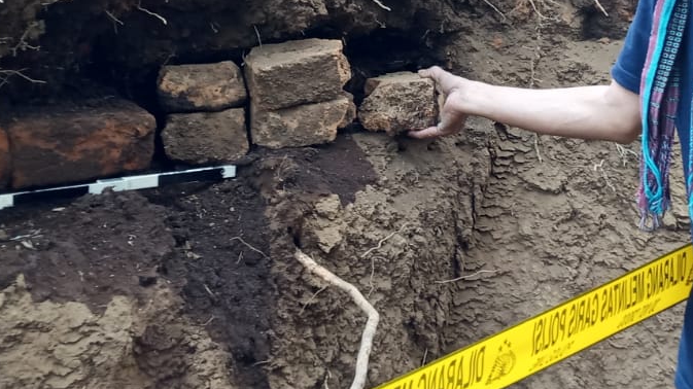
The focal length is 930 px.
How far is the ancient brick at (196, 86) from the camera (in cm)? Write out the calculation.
Edge pixels: (156, 90), (244, 84)
Physical size ≈ 28.5 cm
Apparent size = √((244 − 156)² + (90 − 84)²) = 88 px
Distance = focal length × physical size ÷ apparent size = 930 × 28.5 ÷ 88 = 301.2 cm
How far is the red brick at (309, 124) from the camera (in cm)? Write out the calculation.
Edge pixels: (250, 131), (354, 115)
Physical size ≈ 34.7 cm
Apparent size = √((354 − 250)² + (131 − 115)²) = 105 px
Distance = focal length × physical size ÷ apparent size = 930 × 34.7 ÷ 105 = 307.3 cm
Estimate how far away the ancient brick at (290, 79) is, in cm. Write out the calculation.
Edge pixels: (245, 82), (349, 63)
Physical size ≈ 34.8 cm
Apparent size = √((349 − 245)² + (82 − 63)²) = 106 px
Distance = focal length × physical size ÷ apparent size = 930 × 34.8 ÷ 106 = 305.3 cm
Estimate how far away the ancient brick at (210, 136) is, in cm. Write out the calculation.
Edge pixels: (160, 142), (248, 133)
Physical size ≈ 28.4 cm
Apparent size = √((248 − 160)² + (142 − 133)²) = 88 px
Distance = focal length × physical size ÷ apparent size = 930 × 28.4 ÷ 88 = 300.1 cm
